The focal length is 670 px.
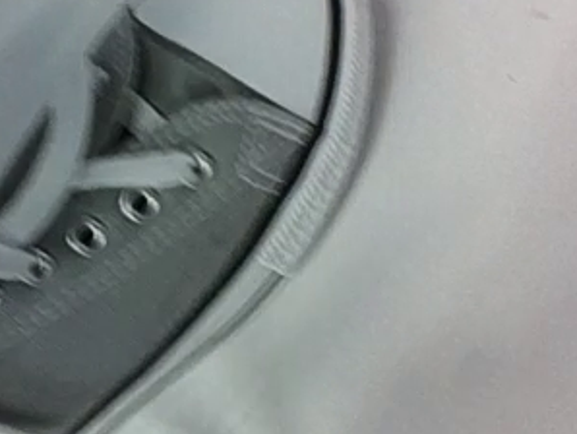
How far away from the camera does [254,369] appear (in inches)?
7.84

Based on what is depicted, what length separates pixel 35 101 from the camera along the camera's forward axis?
0.245m

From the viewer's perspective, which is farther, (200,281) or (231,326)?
(231,326)

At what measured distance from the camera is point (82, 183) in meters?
0.164

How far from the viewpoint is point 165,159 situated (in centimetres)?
16.9

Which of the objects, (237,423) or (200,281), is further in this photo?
(237,423)

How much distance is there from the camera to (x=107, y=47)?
7.36 inches

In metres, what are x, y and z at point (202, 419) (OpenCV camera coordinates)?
(-0.025, 0.063, 0.200)

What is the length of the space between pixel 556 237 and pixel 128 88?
0.423 feet

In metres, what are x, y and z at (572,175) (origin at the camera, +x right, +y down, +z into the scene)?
(0.084, -0.011, 0.186)

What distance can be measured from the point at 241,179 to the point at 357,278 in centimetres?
5.0

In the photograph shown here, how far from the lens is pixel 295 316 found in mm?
200

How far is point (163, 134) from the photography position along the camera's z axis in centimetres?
17.2

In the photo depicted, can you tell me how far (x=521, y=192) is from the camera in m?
0.189

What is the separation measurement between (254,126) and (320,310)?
6.0 centimetres

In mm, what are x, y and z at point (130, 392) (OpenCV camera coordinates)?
(-44, 51, 184)

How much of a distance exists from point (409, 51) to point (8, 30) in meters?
0.167

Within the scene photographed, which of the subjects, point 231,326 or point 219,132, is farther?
point 231,326

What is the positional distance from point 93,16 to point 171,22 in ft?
0.264

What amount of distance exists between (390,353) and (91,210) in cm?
9.3

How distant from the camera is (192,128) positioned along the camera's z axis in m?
0.171
